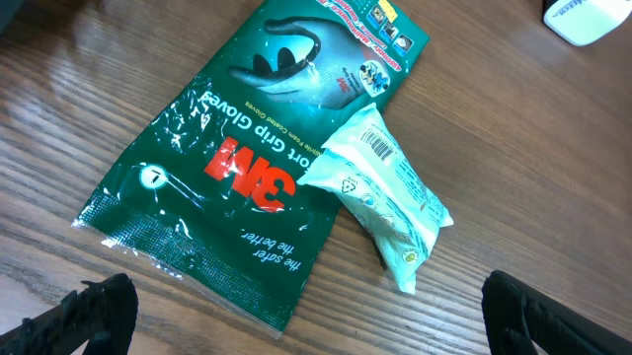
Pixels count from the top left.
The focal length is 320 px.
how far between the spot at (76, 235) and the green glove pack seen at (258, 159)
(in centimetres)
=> 11.4 cm.
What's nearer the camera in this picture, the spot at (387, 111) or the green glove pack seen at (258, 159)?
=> The green glove pack seen at (258, 159).
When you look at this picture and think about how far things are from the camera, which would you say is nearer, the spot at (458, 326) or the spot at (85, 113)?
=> The spot at (85, 113).
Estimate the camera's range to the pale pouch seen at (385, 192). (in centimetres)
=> 21.6 cm.
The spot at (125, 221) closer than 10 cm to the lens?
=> No.
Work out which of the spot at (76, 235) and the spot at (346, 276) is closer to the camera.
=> The spot at (76, 235).
